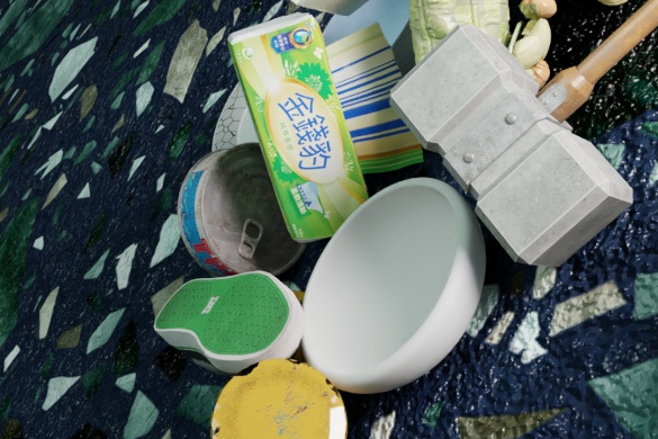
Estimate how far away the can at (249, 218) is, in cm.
99.8
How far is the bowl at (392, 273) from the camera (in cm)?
80.0
